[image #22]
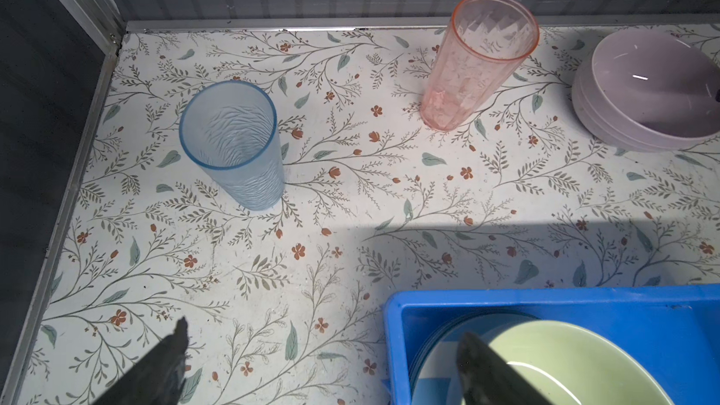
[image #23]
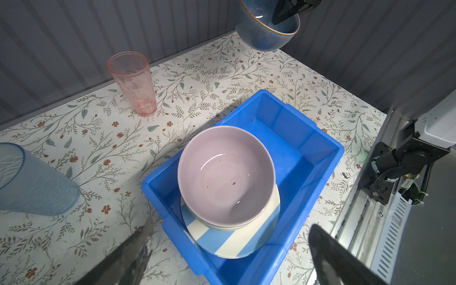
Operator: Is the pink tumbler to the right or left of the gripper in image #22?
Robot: right
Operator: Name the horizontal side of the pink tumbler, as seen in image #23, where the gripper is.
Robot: right
